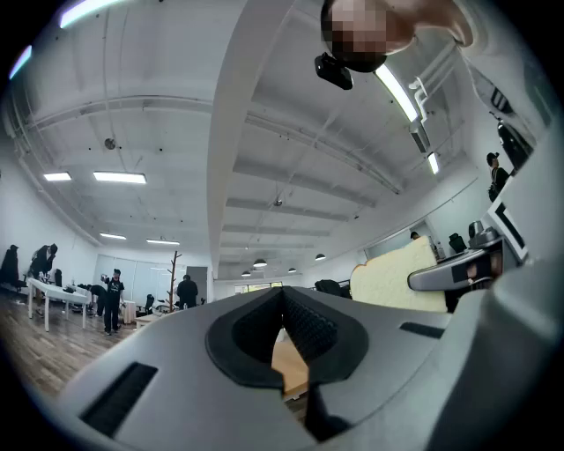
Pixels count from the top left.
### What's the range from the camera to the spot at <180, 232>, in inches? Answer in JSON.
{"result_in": 189.0}

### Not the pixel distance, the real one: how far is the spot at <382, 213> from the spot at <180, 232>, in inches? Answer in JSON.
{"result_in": 350.6}

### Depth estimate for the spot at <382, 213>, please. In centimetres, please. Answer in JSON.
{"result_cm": 528.9}

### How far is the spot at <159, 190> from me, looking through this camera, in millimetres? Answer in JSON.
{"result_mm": 2836}

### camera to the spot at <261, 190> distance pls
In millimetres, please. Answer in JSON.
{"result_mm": 3748}

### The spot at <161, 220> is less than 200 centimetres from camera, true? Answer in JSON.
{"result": false}

